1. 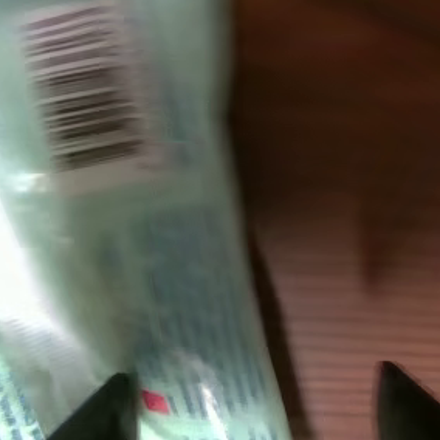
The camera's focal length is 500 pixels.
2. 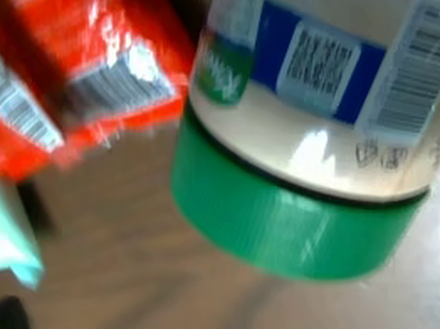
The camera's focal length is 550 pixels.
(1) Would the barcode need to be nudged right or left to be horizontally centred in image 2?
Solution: right
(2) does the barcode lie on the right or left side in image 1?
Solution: left
